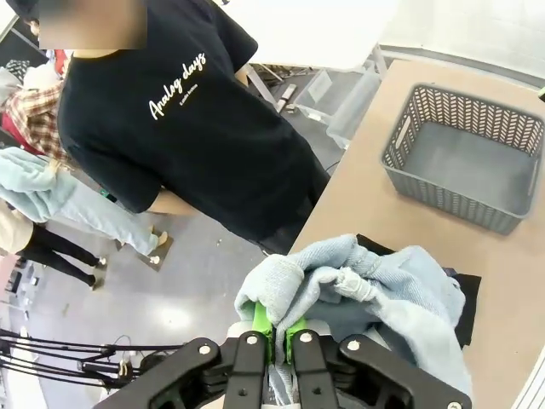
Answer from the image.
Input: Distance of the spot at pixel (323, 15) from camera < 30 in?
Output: no
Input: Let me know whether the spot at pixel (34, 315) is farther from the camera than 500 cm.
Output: no
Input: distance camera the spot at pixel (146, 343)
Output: I'd estimate 196.5 cm.
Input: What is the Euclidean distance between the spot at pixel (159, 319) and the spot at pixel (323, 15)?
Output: I get 208.2 cm.
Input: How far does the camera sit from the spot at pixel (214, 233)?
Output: Depth: 206.3 cm.
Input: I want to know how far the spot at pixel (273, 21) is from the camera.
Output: The depth is 121.2 cm.
